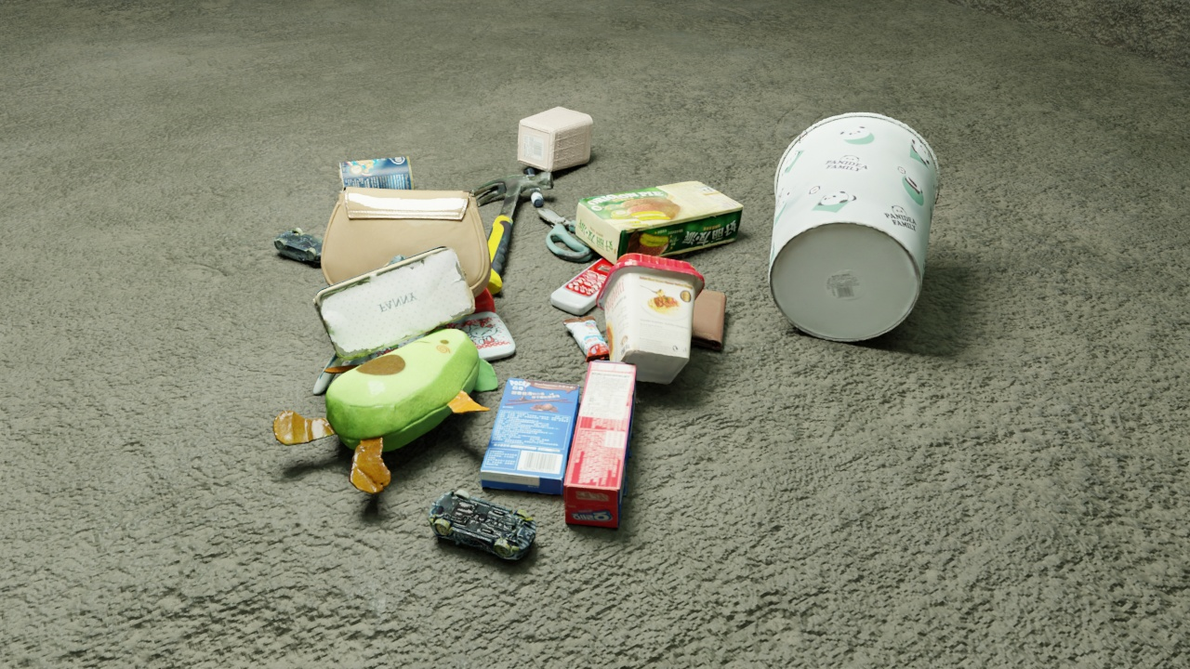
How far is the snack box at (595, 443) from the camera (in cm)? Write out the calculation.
Edge pixels: (607, 361), (588, 525)
Actual size across the view ≈ 17.4 cm
Size in the image = sqrt((607 - 588)^2 + (525 - 361)^2) = 165 px
Focal length ≈ 850 px
Distance from the camera = focal length * actual size / size in the image = 850 * 17.4 / 165 = 89.6 cm
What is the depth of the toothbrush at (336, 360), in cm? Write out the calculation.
Edge pixels: (406, 257), (319, 395)
Actual size across the view ≈ 19.1 cm
Size in the image = sqrt((406 - 319)^2 + (395 - 257)^2) = 163 px
Distance from the camera = focal length * actual size / size in the image = 850 * 19.1 / 163 = 99.6 cm
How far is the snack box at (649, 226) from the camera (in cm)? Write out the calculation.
Edge pixels: (576, 235), (743, 207)
Actual size across the view ≈ 25.6 cm
Size in the image = sqrt((743 - 576)^2 + (235 - 207)^2) = 169 px
Distance from the camera = focal length * actual size / size in the image = 850 * 25.6 / 169 = 128.8 cm
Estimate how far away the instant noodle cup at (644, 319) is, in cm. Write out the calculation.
Edge pixels: (649, 255), (649, 382)
Actual size across the view ≈ 15.2 cm
Size in the image = 382 - 255 = 127 px
Distance from the camera = focal length * actual size / size in the image = 850 * 15.2 / 127 = 101.7 cm
